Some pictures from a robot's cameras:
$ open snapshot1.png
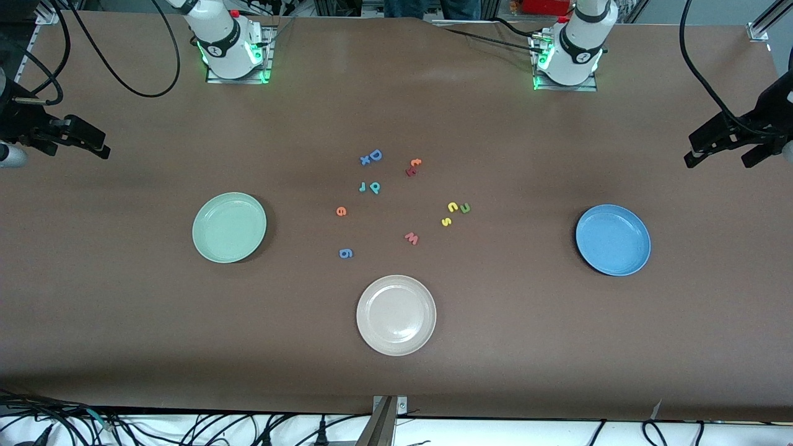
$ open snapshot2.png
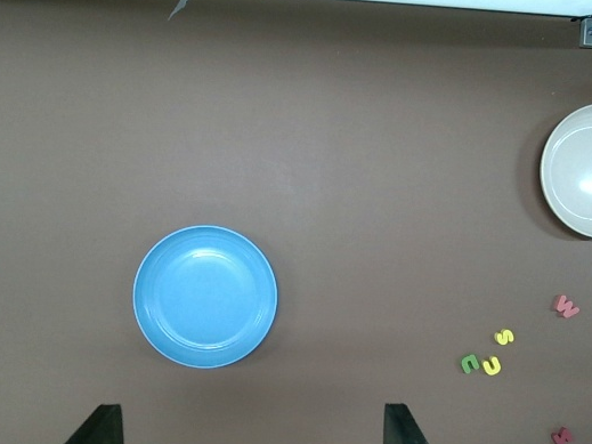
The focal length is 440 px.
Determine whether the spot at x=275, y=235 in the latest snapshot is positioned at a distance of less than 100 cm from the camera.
Yes
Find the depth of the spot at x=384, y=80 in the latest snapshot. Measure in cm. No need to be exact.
66 cm
